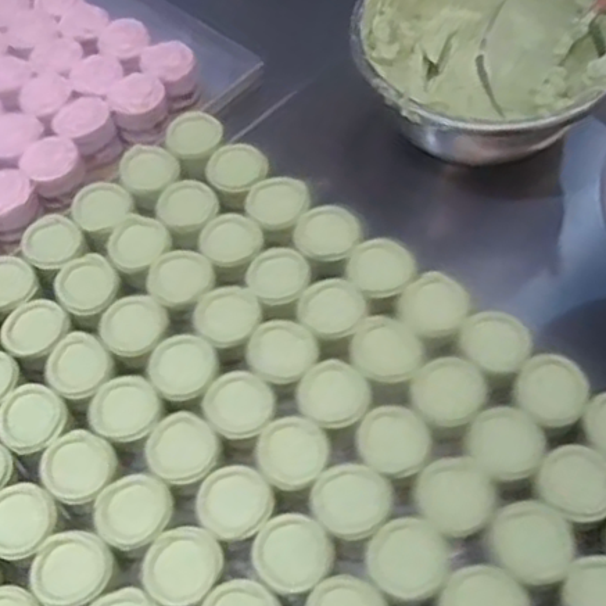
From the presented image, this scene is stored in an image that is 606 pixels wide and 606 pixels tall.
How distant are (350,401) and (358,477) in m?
0.070

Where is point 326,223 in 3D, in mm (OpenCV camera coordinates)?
(20, -69, 737)

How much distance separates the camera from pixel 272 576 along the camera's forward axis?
58.7 centimetres

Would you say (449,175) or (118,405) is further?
(449,175)

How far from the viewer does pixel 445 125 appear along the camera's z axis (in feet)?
2.500

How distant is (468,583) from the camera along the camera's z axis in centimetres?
58.0

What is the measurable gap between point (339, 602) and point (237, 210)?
0.369 meters

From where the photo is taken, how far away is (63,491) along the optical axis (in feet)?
2.042

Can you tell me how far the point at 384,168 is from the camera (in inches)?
34.25

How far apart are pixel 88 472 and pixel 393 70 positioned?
1.641 ft

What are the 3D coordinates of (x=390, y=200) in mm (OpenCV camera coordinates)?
(89, -104, 859)

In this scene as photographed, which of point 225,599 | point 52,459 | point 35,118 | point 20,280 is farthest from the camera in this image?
point 35,118

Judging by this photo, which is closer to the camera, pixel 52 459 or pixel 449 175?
pixel 52 459

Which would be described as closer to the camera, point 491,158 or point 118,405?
point 118,405

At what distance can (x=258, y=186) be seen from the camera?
30.27 inches

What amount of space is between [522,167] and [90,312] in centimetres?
45.7

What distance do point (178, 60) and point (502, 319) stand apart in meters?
0.436

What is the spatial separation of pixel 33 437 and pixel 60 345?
0.084 metres

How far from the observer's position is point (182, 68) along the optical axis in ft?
2.813

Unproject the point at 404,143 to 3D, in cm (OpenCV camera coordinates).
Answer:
(10.4, -16.5, 87.4)

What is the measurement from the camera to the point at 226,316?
701 mm

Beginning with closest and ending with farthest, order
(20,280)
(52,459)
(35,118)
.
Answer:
(52,459), (20,280), (35,118)

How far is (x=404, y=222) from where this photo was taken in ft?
2.793
